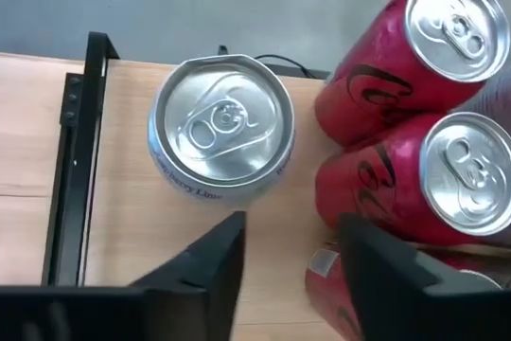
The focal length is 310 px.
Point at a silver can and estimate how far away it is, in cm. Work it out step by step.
Position in the image: (221, 115)
Edge pixels: (148, 128), (293, 128)
Apparent size = 293 - 148 = 145 px
True size ~ 6.2 cm
Distance from the camera = focal length * true size / apparent size = 310 * 6.2 / 145 = 13.3 cm
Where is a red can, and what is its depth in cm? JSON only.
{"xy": [431, 181], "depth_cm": 12.8}
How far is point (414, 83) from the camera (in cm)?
14.5
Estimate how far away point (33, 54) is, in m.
1.164
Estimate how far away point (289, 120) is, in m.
0.138
